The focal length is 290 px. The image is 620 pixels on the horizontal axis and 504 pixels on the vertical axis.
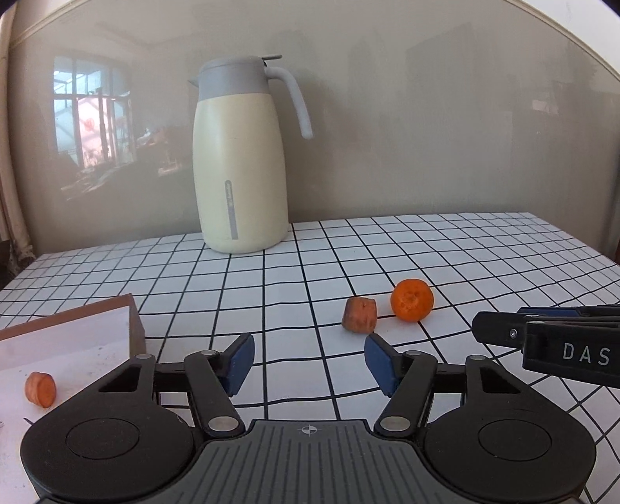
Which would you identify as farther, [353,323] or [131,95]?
[131,95]

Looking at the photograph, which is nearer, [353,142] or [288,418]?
[288,418]

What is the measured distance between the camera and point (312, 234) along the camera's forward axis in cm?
45.4

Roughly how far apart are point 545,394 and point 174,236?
55.2cm

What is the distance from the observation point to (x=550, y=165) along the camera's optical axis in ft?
1.785

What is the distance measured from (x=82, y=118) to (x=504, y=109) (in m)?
0.870

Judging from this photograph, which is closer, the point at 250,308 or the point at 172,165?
the point at 250,308

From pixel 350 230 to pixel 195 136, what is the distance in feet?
0.901

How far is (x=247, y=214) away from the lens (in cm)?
37.4

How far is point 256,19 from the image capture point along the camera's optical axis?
0.381 m

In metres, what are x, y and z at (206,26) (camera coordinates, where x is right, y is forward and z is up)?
(-0.178, 0.374, 0.395)

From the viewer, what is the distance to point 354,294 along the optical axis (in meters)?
0.301

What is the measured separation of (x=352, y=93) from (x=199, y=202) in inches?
12.48

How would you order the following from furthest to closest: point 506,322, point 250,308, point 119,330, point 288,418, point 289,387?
1. point 250,308
2. point 119,330
3. point 289,387
4. point 288,418
5. point 506,322

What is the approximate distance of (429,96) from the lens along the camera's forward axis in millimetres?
468

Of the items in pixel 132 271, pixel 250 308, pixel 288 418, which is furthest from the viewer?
pixel 132 271

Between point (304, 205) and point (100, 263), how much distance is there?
14.65 inches

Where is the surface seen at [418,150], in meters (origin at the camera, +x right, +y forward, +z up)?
(0.206, 0.507, 0.195)

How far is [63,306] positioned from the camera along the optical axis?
27.8 centimetres

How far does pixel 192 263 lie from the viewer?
0.379 m

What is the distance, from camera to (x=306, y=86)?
1.457 ft

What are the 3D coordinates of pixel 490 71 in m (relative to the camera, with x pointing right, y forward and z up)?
(0.382, 0.448, 0.392)

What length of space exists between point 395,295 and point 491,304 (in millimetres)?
121
